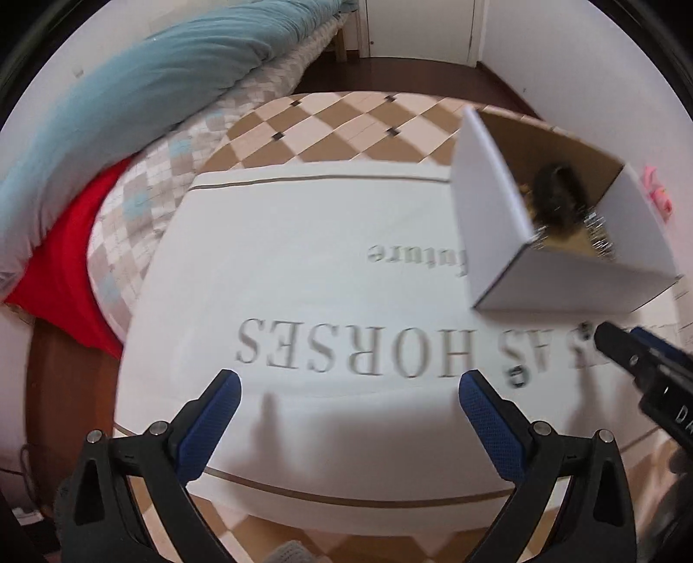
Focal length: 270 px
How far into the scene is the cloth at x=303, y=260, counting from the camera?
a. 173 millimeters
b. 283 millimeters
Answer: a.
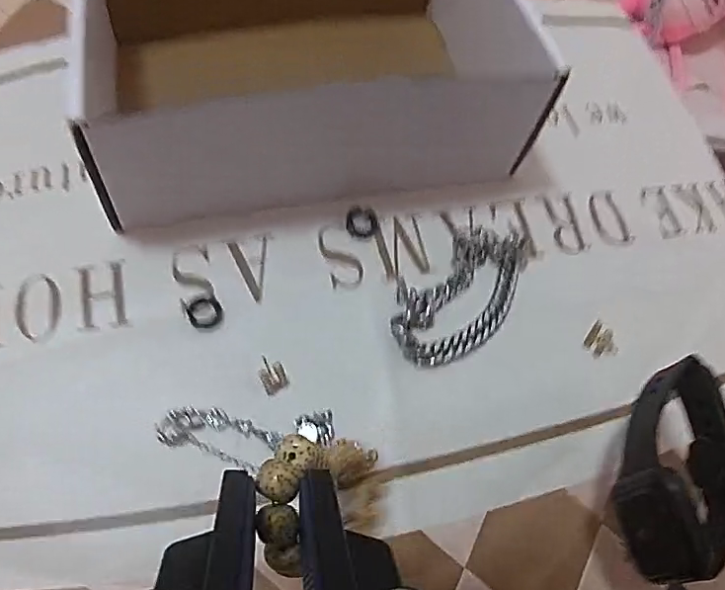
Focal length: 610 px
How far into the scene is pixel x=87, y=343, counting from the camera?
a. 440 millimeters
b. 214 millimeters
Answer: b.
